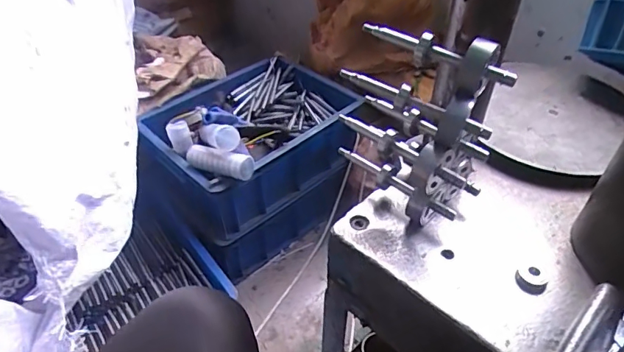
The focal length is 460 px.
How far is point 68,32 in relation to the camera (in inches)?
31.98

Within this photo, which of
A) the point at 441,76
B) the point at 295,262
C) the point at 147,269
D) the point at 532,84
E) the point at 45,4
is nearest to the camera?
the point at 441,76

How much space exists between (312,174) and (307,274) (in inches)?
8.79

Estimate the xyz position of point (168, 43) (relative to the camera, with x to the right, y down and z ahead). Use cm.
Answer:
(-33.9, -31.3, 109.8)

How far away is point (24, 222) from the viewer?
592 mm

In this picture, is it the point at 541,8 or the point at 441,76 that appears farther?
the point at 541,8

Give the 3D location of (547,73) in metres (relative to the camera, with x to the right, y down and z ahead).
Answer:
(0.376, -0.164, 0.729)

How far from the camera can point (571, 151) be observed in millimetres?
590

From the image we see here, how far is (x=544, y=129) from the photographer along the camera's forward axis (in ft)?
2.05

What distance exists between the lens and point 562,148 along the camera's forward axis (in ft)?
1.95

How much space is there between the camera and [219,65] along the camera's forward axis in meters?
1.08

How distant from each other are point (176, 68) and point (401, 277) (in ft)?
2.57

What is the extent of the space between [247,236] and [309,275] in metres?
0.18

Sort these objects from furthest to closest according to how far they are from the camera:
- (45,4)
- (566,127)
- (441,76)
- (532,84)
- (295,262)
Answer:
1. (295,262)
2. (45,4)
3. (532,84)
4. (566,127)
5. (441,76)

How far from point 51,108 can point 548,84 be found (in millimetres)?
890

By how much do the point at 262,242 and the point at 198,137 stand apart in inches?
10.25

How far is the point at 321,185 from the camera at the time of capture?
104.3 centimetres

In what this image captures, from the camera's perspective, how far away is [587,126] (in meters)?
0.64

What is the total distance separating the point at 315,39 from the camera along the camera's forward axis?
1263 millimetres

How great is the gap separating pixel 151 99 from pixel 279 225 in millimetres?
386

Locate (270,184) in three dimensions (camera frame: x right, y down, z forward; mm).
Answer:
(-83, 17, 916)

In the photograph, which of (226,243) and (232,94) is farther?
(232,94)

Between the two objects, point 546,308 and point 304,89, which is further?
point 304,89
